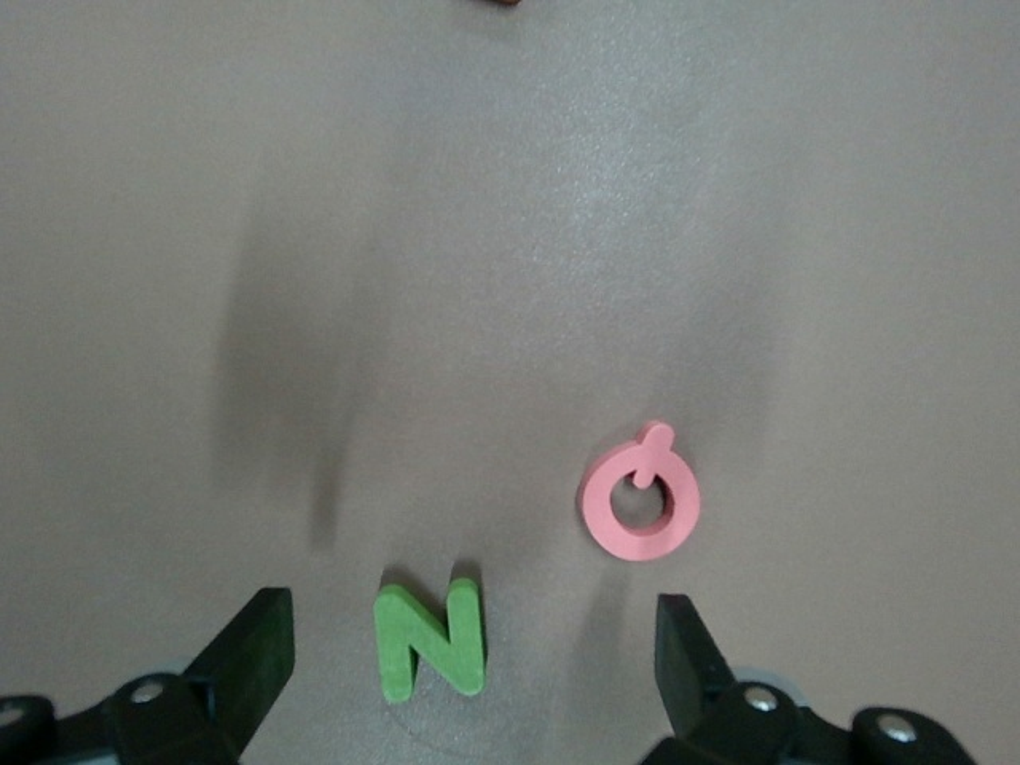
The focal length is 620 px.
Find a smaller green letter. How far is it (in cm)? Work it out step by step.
Pixel: (408, 633)
Endpoints: (378, 645), (481, 635)
Size in pixels = sqrt((481 - 378)^2 + (645 - 635)^2) = 103 px
Actual size ≈ 2.9 cm
Depth = focal length * actual size / size in pixels = 620 * 2.9 / 103 = 17.5 cm
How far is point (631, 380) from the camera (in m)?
0.18
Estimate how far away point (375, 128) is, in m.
0.17
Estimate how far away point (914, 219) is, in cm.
17.8
